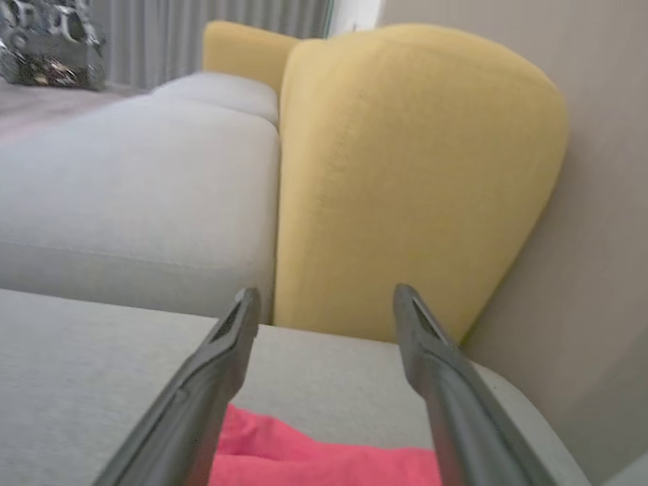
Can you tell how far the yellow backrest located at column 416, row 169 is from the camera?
36.6 centimeters
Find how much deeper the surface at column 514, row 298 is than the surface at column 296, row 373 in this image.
17.2 centimeters
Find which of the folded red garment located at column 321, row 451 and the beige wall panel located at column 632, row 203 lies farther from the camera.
the beige wall panel
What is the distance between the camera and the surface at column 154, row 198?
55.0 centimeters
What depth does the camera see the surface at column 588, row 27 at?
43.2 centimeters
